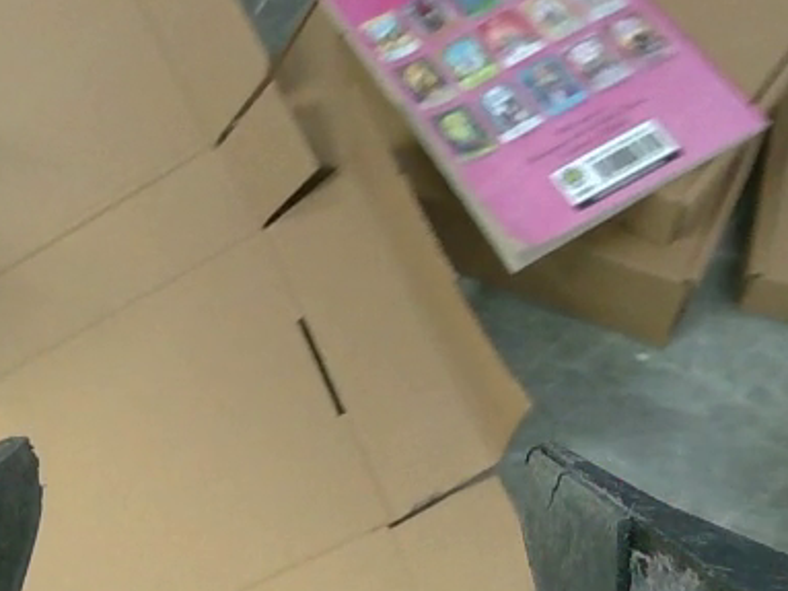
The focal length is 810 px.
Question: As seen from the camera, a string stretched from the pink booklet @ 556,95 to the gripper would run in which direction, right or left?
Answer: left

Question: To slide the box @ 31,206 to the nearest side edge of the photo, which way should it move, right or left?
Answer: left

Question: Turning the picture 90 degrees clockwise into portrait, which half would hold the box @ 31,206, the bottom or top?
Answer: top

